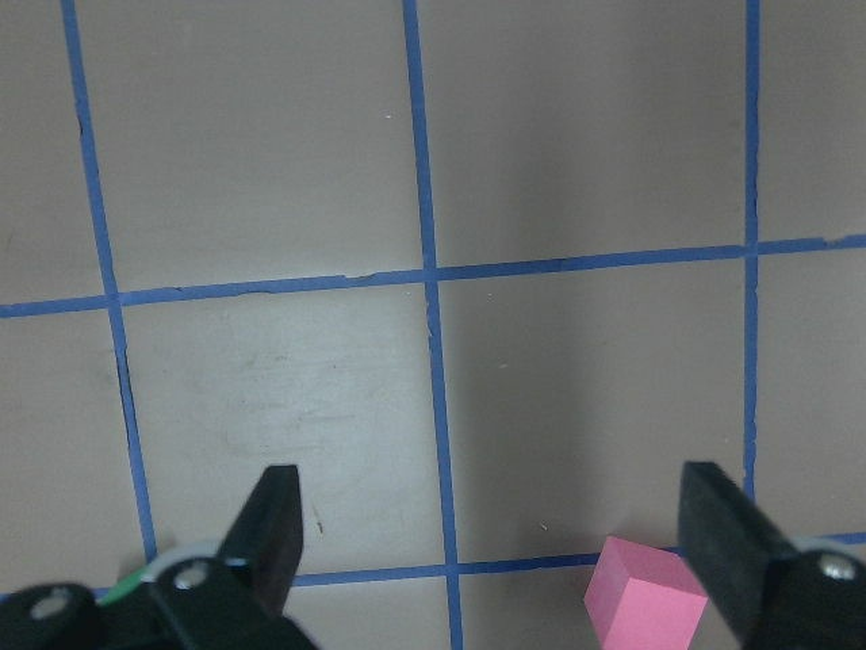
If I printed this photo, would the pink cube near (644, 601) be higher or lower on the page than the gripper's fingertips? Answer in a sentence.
In the photo, the pink cube near (644, 601) appears lower than the gripper's fingertips.
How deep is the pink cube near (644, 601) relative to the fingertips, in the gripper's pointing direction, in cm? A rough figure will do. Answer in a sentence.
The gripper's remaining advance to be level with the pink cube near (644, 601) is 25 cm.
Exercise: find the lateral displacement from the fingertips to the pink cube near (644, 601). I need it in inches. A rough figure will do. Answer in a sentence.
Measured left/right from the fingertips, the pink cube near (644, 601) sits 5 in right.
